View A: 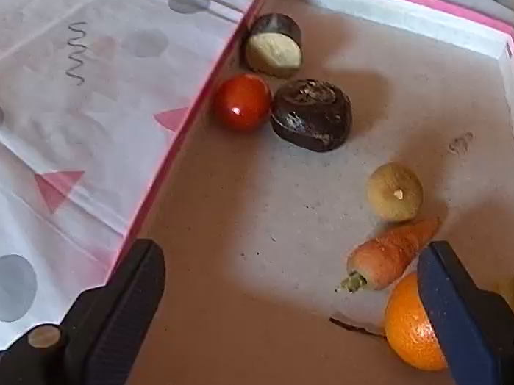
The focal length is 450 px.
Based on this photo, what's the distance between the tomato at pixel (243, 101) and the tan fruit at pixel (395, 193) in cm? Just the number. 8.4
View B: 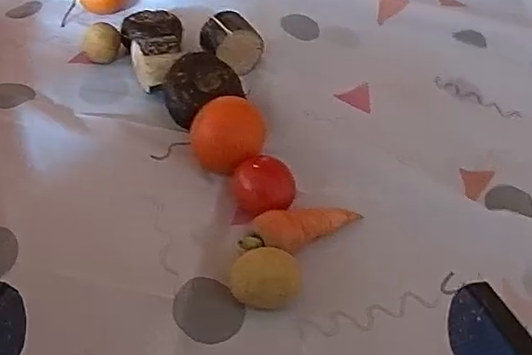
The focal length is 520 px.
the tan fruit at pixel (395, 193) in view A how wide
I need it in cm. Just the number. 2.6
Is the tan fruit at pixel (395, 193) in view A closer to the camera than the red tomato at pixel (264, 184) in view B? Yes
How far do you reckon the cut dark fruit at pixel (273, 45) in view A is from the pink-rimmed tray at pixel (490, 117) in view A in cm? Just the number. 14.7
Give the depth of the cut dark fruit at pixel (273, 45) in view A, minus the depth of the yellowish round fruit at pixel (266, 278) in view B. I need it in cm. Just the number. 5.0
